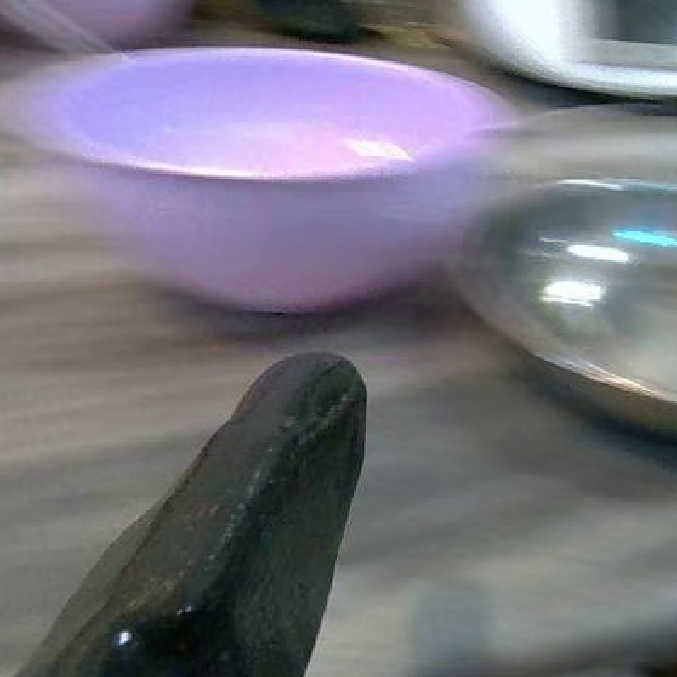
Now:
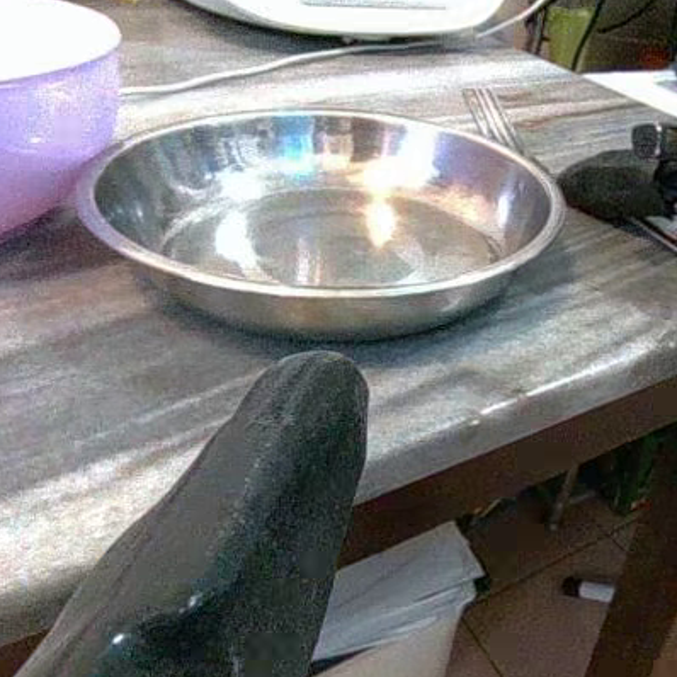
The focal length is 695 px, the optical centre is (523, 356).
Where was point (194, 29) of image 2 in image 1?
[481, 79]
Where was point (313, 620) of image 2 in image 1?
on the gripper
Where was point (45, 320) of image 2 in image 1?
hidden
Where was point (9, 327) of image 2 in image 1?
hidden
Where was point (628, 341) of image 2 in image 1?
out of view
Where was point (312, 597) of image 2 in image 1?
on the gripper
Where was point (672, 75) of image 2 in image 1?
out of view
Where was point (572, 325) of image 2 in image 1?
out of view
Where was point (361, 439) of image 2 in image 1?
on the gripper
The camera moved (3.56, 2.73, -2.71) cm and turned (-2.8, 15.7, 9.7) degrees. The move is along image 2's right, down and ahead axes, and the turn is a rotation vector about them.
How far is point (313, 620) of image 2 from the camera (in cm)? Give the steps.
Same point in image 1: it moves with the camera, so can't triangulate
Depth ≈ 8.2 cm
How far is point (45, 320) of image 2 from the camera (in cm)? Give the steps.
Same point in image 1: hidden, so can't triangulate
Depth ≈ 21.2 cm
